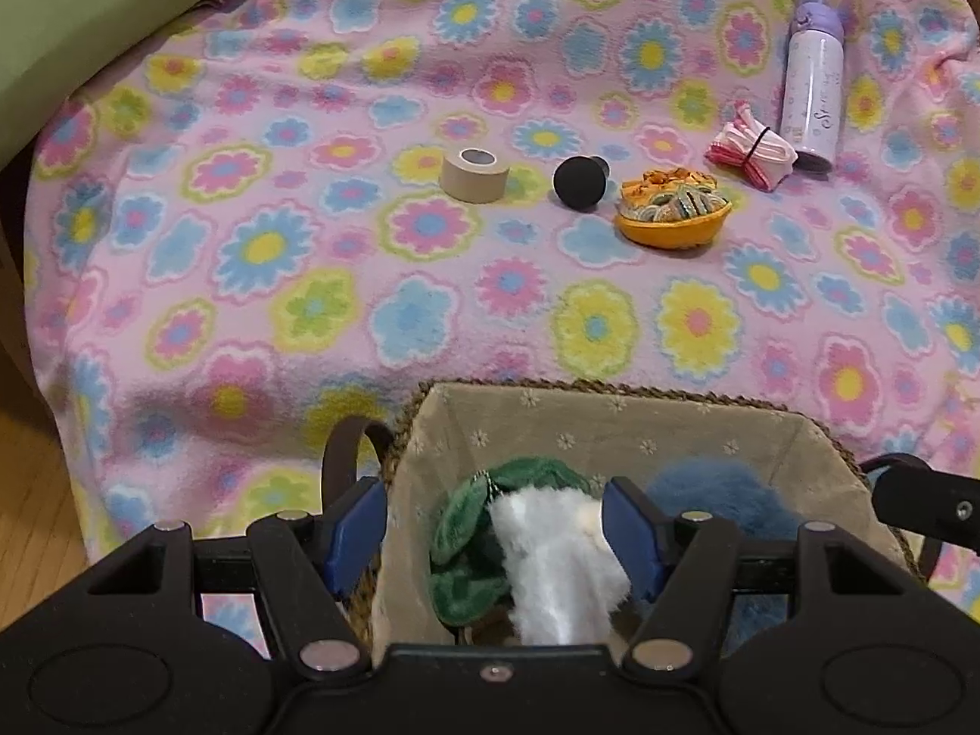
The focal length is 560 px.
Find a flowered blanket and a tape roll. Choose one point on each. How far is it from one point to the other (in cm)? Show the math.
Flowered blanket: pixel (251, 261), depth ≈ 32.7 cm
Tape roll: pixel (474, 176), depth ≈ 37.7 cm
Difference in the image plane ≈ 15.3 cm
Depth difference = 37.7 - 32.7 = 5.0 cm
Total distance = √(difference in the image plane² + depth difference²) = √(15.3² + 5.0²) = 16.1 cm
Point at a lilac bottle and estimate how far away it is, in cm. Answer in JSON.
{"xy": [810, 121], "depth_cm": 46.4}
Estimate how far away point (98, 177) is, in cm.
35.6
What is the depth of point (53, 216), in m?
0.324
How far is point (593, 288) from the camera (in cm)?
32.3
